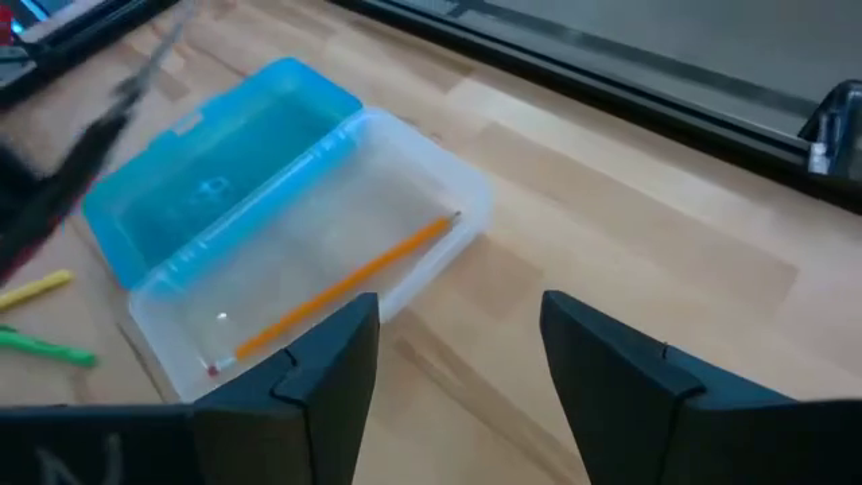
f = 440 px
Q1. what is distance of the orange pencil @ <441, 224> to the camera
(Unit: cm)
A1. 30.6

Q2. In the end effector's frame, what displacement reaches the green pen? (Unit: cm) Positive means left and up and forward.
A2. (25.2, -12.4, 15.5)

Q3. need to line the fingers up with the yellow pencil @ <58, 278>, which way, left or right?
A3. left

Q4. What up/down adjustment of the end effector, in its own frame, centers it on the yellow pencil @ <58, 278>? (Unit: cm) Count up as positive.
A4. -9.2

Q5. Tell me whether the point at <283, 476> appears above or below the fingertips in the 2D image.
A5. below

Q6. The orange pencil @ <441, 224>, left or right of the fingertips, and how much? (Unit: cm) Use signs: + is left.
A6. 0.2

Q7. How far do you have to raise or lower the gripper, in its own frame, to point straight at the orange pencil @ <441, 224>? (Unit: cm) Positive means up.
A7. -4.1

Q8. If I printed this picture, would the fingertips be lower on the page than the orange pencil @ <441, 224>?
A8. yes

